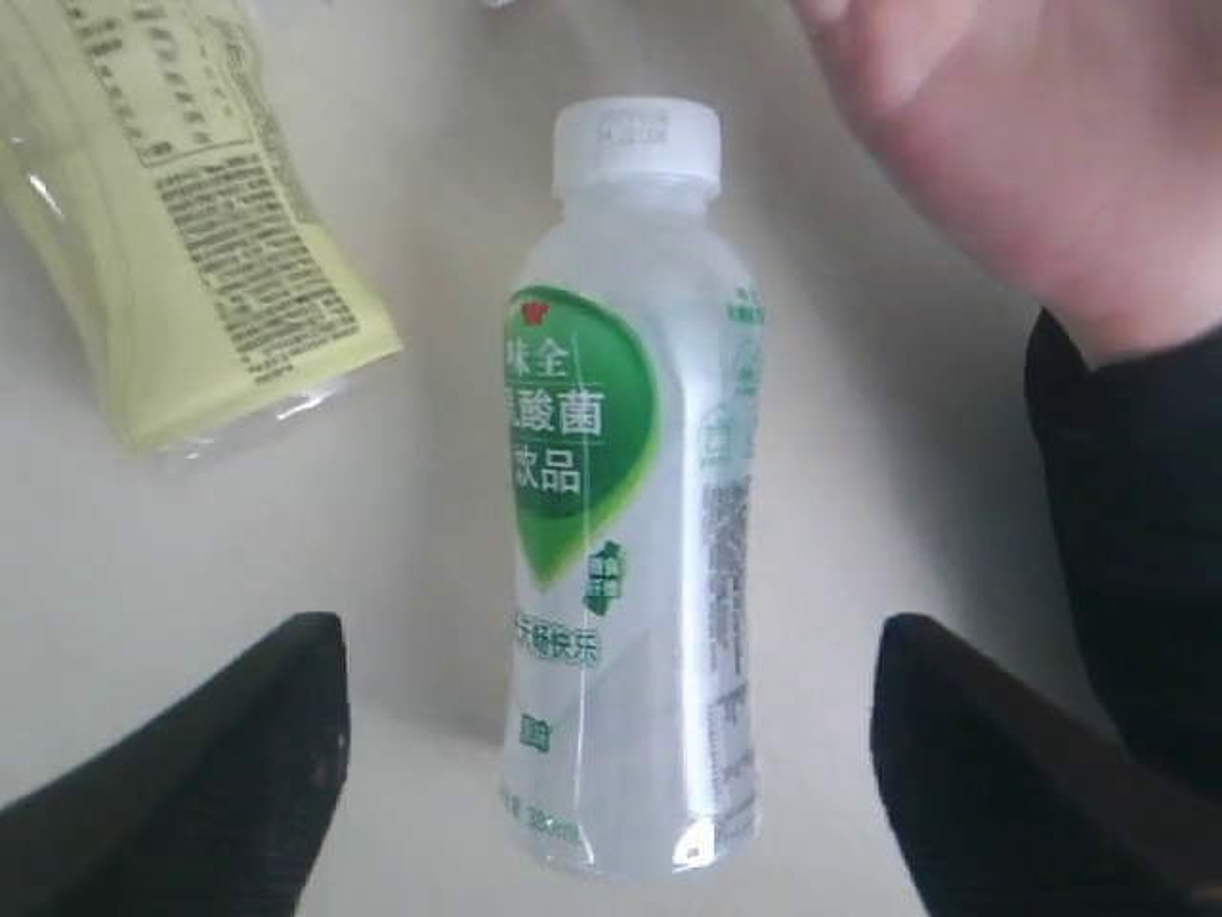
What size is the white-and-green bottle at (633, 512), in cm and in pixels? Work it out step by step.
Real size: about 17.0 cm
Edges: (632, 876), (635, 98)
Size in pixels = sqrt((635 - 632)^2 + (876 - 98)^2) = 778 px
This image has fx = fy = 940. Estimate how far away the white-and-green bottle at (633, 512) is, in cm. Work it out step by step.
Depth = focal length * real size / size in pixels = 940 * 17.0 / 778 = 20.5 cm
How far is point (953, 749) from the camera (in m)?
0.097
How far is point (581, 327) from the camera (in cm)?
20.2
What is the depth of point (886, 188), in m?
0.281
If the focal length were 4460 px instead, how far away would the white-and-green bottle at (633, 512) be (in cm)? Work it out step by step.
Depth = focal length * real size / size in pixels = 4460 * 17.0 / 778 = 97.5 cm
